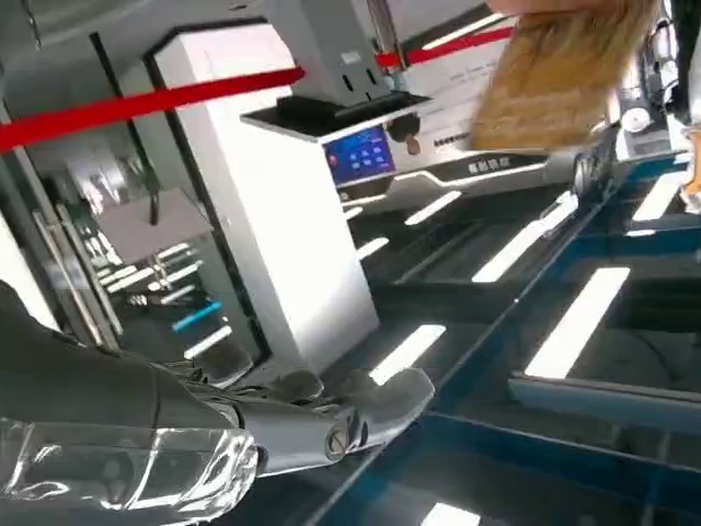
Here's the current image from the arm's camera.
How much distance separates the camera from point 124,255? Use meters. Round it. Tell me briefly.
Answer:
Looking through the camera, point 124,255 is about 1.36 m away.
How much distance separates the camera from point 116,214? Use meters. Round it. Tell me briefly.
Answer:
Looking through the camera, point 116,214 is about 1.42 m away.
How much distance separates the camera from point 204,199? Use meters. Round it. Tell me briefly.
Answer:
Looking through the camera, point 204,199 is about 3.70 m away.
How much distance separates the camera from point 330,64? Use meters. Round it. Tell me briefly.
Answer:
Looking through the camera, point 330,64 is about 1.23 m away.
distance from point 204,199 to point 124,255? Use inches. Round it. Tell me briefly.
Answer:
Measured point to point, point 204,199 and point 124,255 are 96 in apart.
